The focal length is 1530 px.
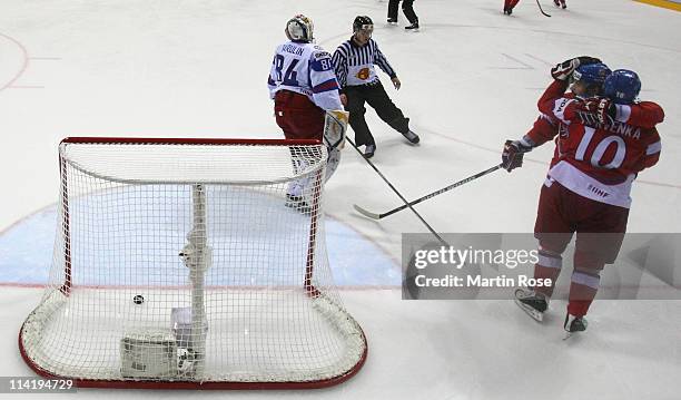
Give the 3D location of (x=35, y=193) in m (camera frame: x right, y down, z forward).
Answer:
(-1.64, -0.04, 8.27)

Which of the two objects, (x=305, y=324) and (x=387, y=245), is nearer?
(x=305, y=324)

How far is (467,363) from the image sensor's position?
19.6 feet

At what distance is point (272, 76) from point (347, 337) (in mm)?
2404

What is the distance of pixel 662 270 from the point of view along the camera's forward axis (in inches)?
296

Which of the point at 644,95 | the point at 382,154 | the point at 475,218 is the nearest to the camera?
the point at 475,218

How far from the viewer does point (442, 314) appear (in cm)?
661

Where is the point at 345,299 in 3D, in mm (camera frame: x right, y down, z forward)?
(22, 432, 6687)

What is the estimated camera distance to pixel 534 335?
6.39m

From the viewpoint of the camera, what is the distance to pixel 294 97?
792 cm

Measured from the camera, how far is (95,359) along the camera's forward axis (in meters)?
5.60

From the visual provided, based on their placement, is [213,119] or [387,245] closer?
[387,245]

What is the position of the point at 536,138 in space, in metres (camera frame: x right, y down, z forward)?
(0.84, -0.26, 6.58)

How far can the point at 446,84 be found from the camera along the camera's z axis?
43.2ft

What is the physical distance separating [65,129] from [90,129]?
0.55 ft

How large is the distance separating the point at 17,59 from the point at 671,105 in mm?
5521

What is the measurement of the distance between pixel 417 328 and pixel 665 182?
3.87 meters

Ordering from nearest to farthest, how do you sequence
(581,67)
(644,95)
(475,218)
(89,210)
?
(581,67)
(89,210)
(475,218)
(644,95)

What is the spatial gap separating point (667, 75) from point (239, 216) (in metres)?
8.89

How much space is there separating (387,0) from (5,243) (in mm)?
12666

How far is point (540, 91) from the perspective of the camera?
1313 cm

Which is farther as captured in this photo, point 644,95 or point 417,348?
point 644,95

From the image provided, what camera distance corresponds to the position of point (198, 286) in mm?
5434
